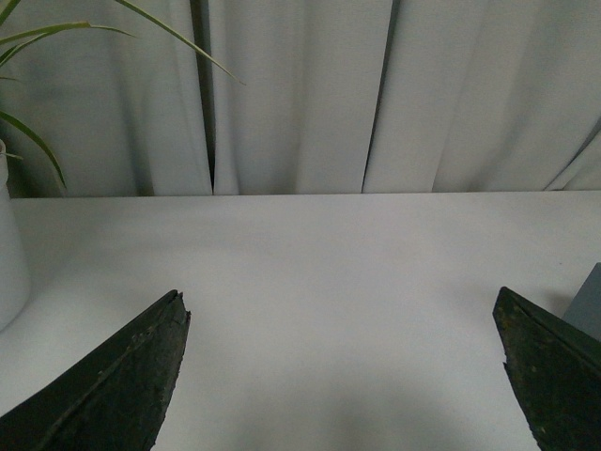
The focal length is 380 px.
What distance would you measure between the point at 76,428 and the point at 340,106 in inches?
17.38

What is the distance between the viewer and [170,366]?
89 mm

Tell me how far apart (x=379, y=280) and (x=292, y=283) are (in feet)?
0.300

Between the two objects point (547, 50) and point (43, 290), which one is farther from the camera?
point (547, 50)

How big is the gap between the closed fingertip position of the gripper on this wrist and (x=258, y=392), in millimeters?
206

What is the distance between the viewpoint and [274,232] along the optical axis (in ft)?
1.498

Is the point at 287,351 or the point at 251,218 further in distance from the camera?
the point at 251,218

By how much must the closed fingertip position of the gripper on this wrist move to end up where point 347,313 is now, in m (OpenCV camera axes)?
(0.034, 0.058, 0.247)

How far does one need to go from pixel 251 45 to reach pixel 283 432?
378 millimetres

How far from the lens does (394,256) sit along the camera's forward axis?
0.427 metres

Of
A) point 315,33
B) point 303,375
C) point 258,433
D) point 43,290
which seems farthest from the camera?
point 315,33

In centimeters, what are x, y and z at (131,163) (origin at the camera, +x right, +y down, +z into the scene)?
(-22.1, -8.9, 49.1)

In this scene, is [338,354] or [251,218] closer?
[338,354]

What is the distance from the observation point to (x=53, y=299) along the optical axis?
344 millimetres

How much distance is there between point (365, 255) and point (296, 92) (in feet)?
0.694

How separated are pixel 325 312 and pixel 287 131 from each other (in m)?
0.247

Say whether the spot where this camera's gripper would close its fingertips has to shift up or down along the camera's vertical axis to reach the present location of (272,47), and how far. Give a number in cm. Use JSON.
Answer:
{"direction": "up", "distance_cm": 22.2}

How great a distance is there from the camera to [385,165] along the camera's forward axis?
1.678ft

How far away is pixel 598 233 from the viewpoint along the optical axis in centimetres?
48.7

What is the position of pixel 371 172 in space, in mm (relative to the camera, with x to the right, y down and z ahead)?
(99, -81, 520)

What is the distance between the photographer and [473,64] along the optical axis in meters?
0.443

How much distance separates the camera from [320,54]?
0.420 m

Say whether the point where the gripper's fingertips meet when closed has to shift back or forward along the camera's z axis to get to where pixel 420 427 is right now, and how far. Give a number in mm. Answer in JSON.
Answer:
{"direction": "forward", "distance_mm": 158}

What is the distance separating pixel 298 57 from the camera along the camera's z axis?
427 millimetres

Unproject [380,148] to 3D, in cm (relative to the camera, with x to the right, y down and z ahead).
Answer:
(10.7, -10.8, 49.6)

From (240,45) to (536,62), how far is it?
356mm

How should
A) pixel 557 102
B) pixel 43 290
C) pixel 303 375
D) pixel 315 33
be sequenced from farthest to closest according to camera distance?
pixel 557 102 > pixel 315 33 > pixel 43 290 > pixel 303 375
